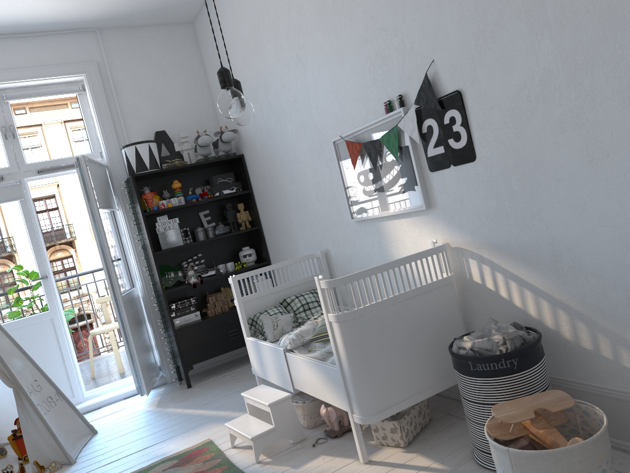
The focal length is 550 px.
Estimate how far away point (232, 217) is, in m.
4.575
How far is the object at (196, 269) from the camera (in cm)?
451.3
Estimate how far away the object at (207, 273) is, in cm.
441.4
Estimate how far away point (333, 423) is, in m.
2.642
